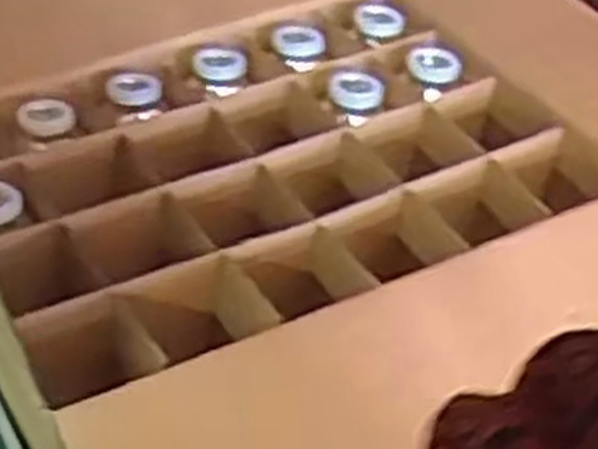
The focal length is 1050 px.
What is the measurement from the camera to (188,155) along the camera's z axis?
113.7 cm

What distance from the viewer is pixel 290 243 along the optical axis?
0.972 meters

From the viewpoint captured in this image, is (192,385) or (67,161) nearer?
(192,385)

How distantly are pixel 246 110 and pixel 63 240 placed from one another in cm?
27.1

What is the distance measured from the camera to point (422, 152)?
1.183 m

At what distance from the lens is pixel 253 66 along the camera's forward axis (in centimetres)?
118.1

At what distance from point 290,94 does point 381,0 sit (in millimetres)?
198

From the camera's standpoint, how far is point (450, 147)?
1.189 metres

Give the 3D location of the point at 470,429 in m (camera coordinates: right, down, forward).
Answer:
(0.064, 0.078, 0.402)

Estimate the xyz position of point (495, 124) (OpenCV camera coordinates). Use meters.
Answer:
(0.207, -0.106, 1.157)

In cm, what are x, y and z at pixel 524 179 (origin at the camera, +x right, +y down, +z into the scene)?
(22.6, -4.4, 109.4)

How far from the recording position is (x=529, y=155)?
1069 millimetres

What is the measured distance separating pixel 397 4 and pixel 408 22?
29 millimetres

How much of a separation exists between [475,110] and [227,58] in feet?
0.888

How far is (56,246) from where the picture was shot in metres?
0.958

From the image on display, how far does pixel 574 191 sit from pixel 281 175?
31.1 cm

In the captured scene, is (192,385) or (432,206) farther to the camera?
(432,206)

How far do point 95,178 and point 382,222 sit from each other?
0.984 feet

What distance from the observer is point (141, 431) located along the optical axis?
0.806m

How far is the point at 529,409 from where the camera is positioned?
15.01 inches
